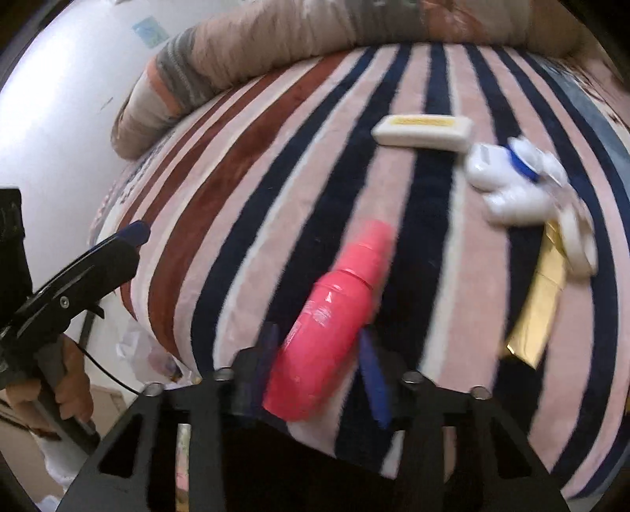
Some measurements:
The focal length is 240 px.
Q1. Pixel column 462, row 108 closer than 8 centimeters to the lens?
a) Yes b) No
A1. b

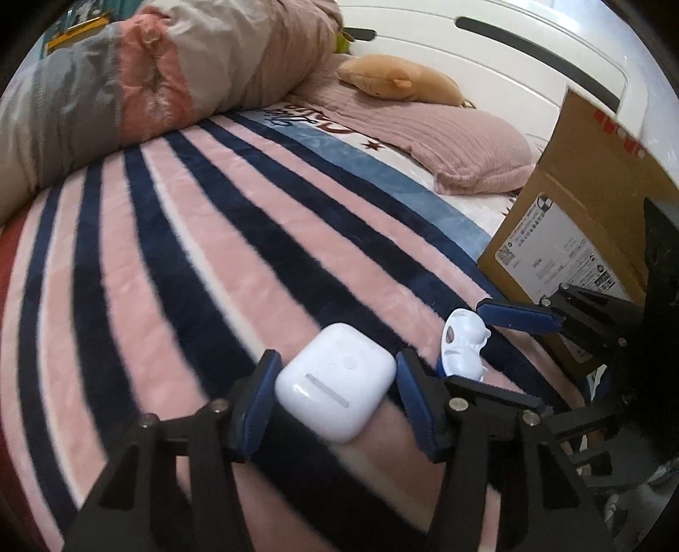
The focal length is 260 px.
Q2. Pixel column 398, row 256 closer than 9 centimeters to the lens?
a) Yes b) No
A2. b

